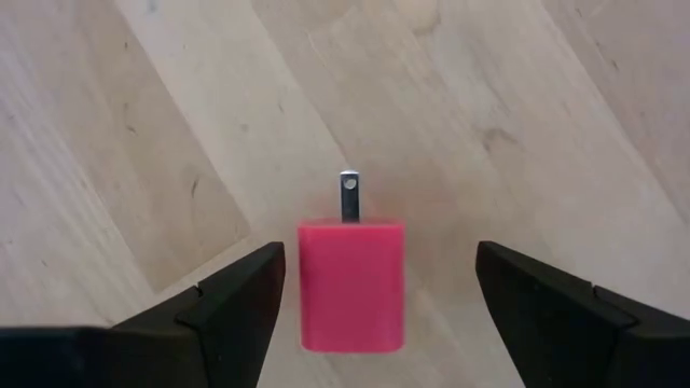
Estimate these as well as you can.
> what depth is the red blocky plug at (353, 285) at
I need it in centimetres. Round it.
10 centimetres
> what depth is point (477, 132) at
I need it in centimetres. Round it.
13 centimetres
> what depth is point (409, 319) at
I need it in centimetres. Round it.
14 centimetres
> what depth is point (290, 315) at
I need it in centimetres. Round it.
14 centimetres
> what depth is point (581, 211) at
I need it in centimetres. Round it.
13 centimetres
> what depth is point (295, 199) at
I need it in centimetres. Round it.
14 centimetres
